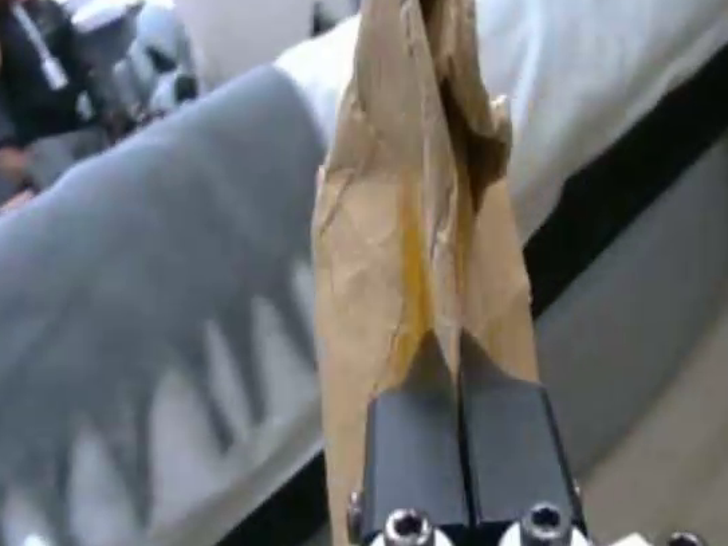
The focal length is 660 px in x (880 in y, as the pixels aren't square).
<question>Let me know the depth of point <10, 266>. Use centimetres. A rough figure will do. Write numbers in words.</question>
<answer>fifty-six centimetres</answer>
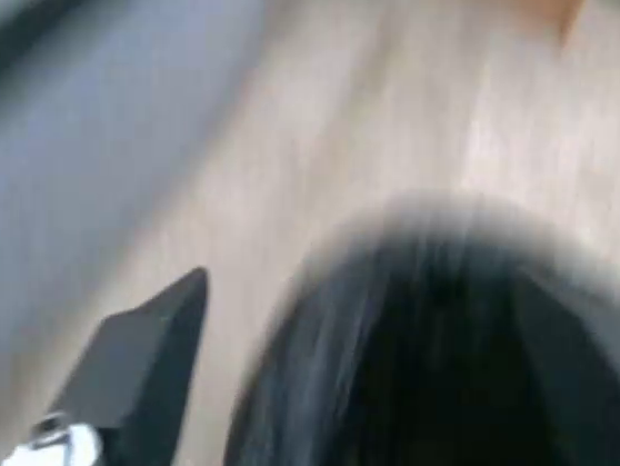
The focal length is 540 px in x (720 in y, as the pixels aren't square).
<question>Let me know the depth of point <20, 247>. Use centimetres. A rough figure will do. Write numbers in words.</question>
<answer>forty-four centimetres</answer>
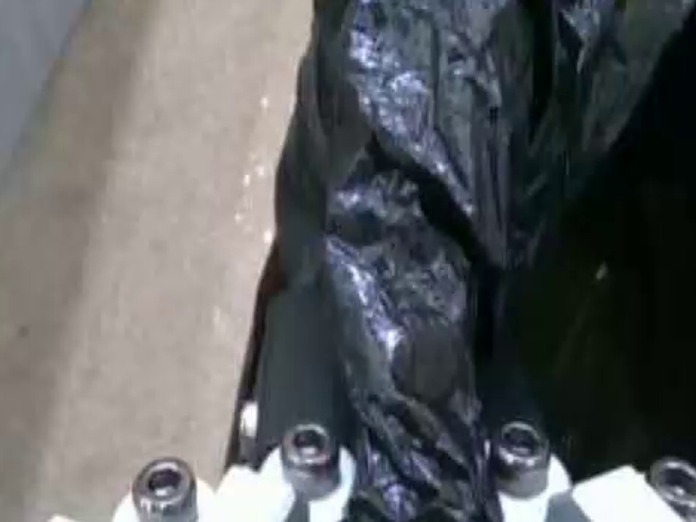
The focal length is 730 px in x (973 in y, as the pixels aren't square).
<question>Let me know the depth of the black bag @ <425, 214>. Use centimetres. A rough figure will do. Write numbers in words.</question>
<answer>eleven centimetres</answer>
